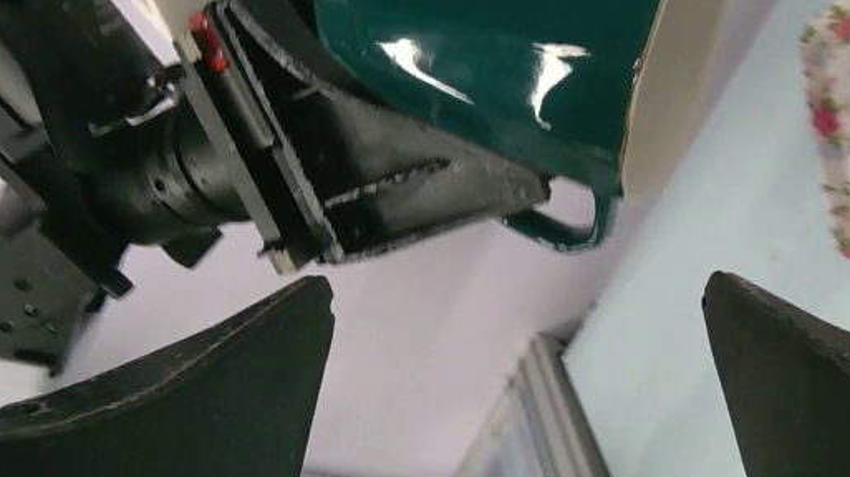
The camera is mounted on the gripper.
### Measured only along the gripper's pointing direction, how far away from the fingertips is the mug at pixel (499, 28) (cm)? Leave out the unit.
5.2

